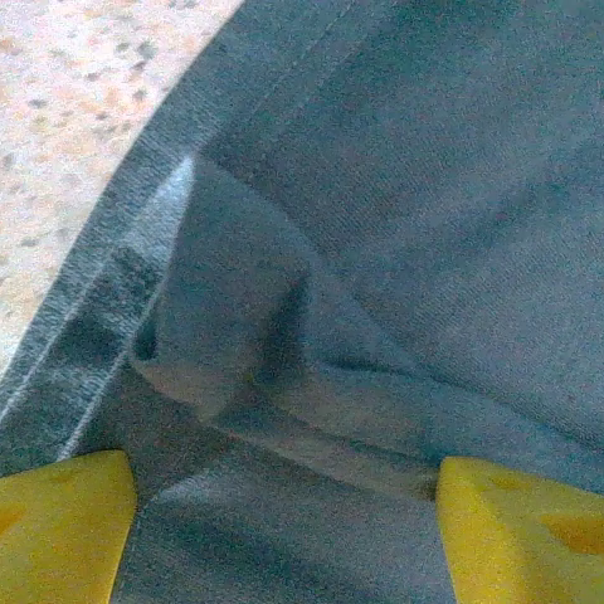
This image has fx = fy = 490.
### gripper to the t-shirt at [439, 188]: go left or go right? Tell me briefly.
The t-shirt at [439, 188] lies to the gripper's right.

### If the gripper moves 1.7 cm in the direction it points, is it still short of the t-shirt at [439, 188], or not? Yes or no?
Yes.

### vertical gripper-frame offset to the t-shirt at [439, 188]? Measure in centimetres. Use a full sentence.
Measured in the wrist cam image, the t-shirt at [439, 188]'s vertical distance from the end effector's aim line is 4.8 cm up.

